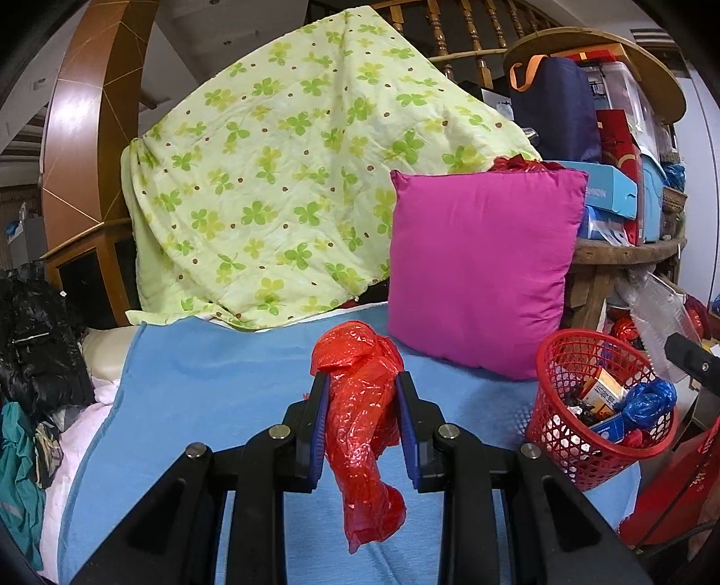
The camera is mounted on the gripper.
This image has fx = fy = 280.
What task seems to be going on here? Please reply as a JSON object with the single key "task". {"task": "picking up or moving a crumpled red plastic bag, perhaps to or from the basket"}
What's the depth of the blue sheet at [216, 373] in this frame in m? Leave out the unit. 0.553
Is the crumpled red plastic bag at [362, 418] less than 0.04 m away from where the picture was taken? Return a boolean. false
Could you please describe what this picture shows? Two dark gripper arms hold a crumpled plastic bag above a cloth-covered surface in a cluttered room, with a cushion, a patterned cloth and a basket of items nearby.
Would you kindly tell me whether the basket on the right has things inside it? Yes, it does.
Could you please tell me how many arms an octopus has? An octopus has eight arms.
